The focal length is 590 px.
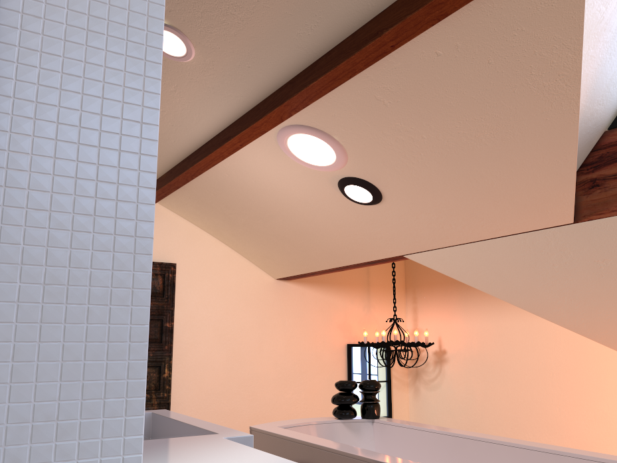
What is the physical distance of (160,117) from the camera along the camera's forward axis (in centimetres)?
311

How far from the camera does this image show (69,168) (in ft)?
1.91

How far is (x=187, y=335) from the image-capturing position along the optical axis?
4182 mm

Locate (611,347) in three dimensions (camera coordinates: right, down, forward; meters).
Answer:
(1.40, 0.54, 2.72)

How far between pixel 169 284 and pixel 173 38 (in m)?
2.06

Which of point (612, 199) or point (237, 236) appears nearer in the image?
point (612, 199)

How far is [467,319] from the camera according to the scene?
15.3ft

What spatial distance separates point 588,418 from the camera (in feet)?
12.3

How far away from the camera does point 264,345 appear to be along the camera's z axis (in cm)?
449

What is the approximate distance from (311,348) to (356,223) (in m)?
1.73

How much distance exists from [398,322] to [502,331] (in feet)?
3.50

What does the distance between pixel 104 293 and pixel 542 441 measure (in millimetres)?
4124

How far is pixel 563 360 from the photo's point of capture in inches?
155

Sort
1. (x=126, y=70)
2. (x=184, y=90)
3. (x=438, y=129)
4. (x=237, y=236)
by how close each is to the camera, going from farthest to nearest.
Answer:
1. (x=237, y=236)
2. (x=184, y=90)
3. (x=438, y=129)
4. (x=126, y=70)

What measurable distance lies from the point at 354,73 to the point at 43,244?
1.80 metres

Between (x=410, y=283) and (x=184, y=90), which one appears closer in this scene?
(x=184, y=90)

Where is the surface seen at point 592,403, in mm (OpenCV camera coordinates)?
(1807, 1097, 3741)

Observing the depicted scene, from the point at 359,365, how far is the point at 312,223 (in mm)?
1862

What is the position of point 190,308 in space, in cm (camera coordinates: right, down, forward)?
(-85, 56, 423)

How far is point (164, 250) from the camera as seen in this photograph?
4.20 m

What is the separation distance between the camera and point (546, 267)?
8.92ft

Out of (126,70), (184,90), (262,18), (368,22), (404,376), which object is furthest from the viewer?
(404,376)

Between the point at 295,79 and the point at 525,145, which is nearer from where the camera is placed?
the point at 525,145
